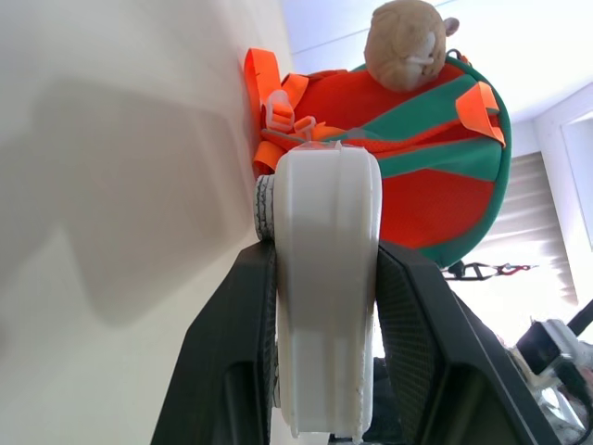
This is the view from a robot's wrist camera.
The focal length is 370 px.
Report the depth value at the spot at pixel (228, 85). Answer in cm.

27.1 centimeters

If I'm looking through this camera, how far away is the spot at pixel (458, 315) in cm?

6.4 centimeters

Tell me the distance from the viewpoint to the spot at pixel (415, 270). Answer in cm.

7.6 centimeters

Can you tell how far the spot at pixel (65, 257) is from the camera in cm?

11.0 centimeters

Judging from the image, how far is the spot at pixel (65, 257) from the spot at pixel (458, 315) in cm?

10.9 centimeters

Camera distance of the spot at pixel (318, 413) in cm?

10.4 centimeters

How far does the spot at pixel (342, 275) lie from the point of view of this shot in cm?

8.9 centimeters

